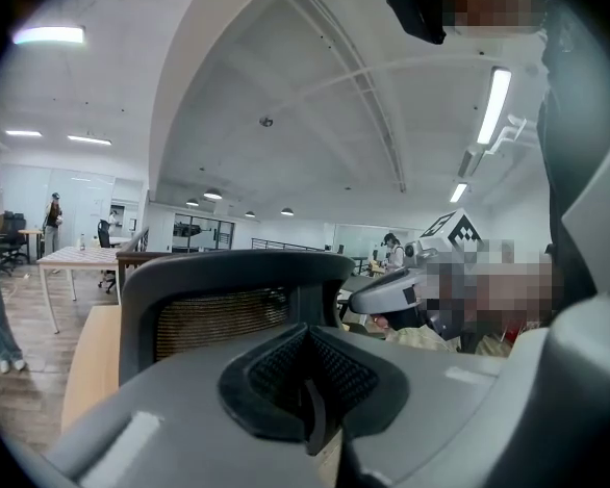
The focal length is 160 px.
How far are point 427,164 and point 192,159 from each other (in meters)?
6.675

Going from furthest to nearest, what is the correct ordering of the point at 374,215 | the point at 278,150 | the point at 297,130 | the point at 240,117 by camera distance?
the point at 374,215
the point at 278,150
the point at 297,130
the point at 240,117

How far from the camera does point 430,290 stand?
13.9cm

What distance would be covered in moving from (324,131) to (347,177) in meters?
2.228

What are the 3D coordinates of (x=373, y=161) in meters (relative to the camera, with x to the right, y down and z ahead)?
(1.806, -2.206, 3.743)

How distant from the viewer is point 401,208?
16.247 ft

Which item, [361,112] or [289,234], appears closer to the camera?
[361,112]

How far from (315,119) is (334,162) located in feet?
5.533

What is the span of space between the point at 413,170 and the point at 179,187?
877.7cm

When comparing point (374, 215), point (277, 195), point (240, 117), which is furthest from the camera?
point (277, 195)

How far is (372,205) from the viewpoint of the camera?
546.1cm

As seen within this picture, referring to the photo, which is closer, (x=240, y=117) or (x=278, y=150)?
(x=240, y=117)

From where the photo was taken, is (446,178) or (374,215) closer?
(446,178)

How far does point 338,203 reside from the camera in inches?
230.90

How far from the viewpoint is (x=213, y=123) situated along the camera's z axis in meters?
2.671

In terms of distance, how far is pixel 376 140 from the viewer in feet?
9.581

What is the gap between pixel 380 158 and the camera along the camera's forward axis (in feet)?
11.577

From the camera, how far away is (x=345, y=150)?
350.7 cm

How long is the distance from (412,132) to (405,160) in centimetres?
99.9

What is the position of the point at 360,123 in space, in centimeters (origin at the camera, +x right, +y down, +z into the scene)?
(106.4, -234.1, 252.6)

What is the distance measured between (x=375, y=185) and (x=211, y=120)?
516.3cm

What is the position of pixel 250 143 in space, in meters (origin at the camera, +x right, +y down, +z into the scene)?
(-1.369, -2.551, 3.476)

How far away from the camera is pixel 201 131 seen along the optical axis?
2.895m
